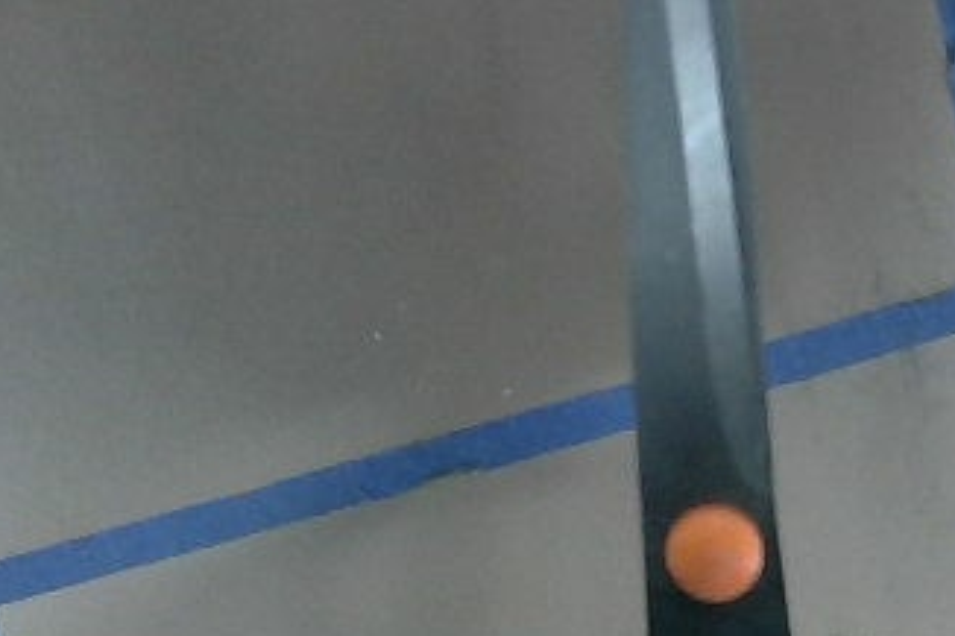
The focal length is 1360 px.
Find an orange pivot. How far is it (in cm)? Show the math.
Location: (716, 546)
Edge pixels: (666, 555), (763, 555)
Size in the image = 763 − 666 = 97 px
Real size ≈ 1.0 cm
Distance from the camera = focal length × real size ÷ size in the image = 1360 × 1.0 ÷ 97 = 14.0 cm
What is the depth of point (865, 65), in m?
0.27
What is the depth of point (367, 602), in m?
0.29
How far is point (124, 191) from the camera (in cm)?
27.4
